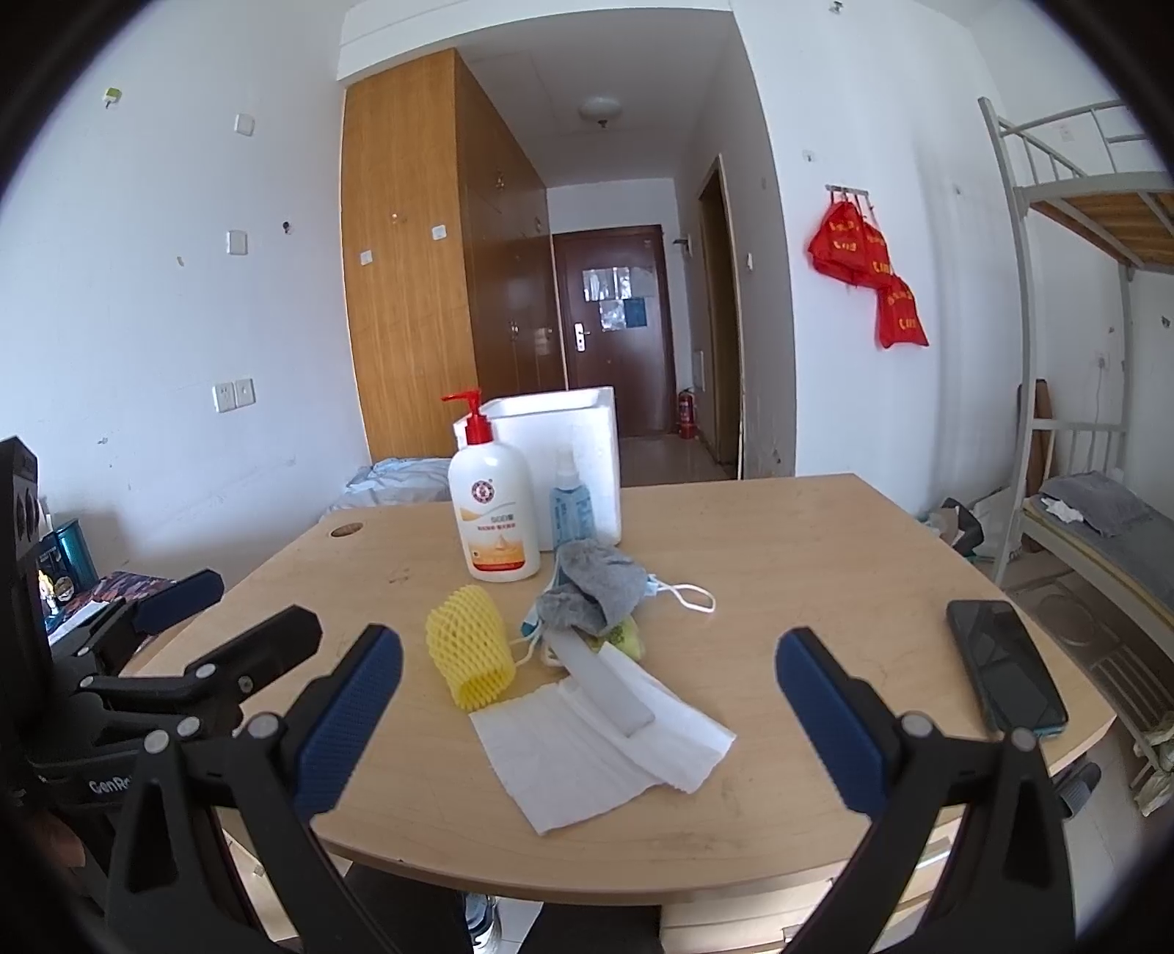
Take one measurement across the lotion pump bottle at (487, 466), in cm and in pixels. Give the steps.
Real size ≈ 19.8 cm
Endpoints: (476, 390), (504, 582)
Size in pixels = √((504 − 476)² + (582 − 390)²) = 194 px
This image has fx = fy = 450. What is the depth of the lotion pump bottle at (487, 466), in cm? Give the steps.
Depth = focal length × real size / size in pixels = 450 × 19.8 / 194 = 45.9 cm
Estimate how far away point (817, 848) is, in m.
0.155
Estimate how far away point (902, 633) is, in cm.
29.7
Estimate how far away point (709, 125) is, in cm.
190.0
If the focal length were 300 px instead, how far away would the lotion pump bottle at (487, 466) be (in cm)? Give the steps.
Depth = focal length × real size / size in pixels = 300 × 19.8 / 194 = 30.6 cm
